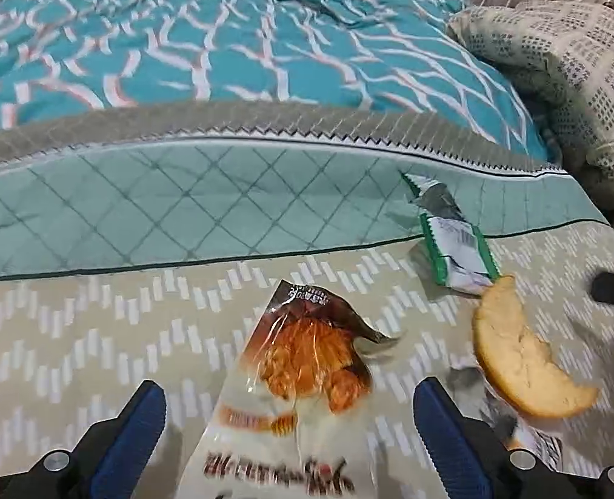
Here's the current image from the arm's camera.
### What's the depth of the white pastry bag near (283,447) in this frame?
~139 millimetres

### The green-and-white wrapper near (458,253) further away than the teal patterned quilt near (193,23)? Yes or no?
no

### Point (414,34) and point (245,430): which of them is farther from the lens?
point (414,34)

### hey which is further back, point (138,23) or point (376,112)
point (138,23)

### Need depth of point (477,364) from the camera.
~187 millimetres

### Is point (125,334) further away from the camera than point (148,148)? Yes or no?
no

